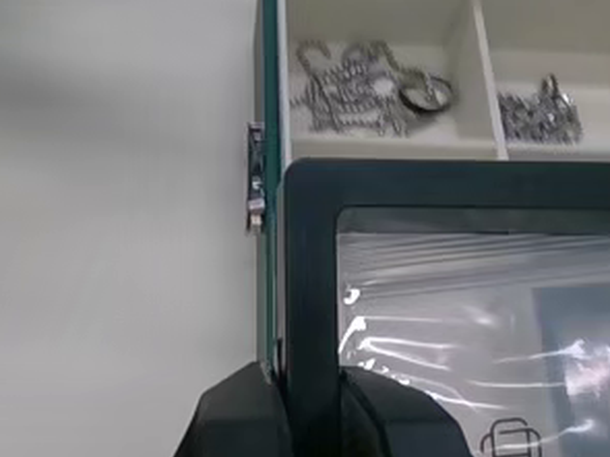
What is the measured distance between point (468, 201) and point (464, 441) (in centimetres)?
3.4

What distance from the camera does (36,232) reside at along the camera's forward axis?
0.972ft

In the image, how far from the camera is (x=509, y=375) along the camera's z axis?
0.111m

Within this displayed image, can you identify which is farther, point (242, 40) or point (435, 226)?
point (242, 40)

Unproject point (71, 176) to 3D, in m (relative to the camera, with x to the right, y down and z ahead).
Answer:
(-0.091, -0.020, 0.311)

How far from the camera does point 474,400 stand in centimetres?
11.0

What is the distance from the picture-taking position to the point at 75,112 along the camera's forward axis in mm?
328

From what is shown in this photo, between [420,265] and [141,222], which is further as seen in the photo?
[141,222]

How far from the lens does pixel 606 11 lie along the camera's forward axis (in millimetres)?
341

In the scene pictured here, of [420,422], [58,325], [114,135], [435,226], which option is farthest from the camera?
[114,135]

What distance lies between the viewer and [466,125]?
325 millimetres

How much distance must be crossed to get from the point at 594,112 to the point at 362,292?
263 millimetres

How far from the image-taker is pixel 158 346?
27.7cm

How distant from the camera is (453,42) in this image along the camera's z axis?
1.130ft

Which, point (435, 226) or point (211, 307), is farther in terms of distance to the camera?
point (211, 307)

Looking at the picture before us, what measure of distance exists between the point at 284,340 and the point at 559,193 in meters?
0.038

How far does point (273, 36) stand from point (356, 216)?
0.192 m

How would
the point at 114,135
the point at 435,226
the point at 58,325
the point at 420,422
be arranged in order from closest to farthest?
the point at 420,422
the point at 435,226
the point at 58,325
the point at 114,135

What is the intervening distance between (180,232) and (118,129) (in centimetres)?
5.5

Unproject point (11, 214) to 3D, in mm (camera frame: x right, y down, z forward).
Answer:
(-111, -5, 300)

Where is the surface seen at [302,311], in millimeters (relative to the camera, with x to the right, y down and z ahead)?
(0, 10, 96)

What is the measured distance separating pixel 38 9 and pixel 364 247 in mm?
290

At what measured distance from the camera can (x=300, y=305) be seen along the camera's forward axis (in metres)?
0.097
